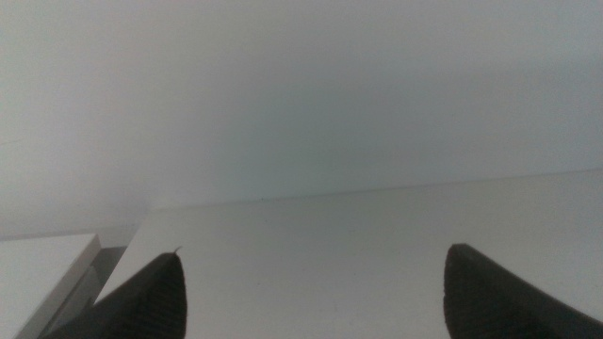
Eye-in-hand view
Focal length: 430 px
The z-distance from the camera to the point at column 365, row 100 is 61.3 centimetres.
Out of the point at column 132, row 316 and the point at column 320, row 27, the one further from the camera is the point at column 320, row 27.
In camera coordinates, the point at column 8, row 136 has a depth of 60.4 centimetres.
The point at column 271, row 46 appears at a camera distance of 57.7 centimetres.
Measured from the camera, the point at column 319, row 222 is 58.8 centimetres away.
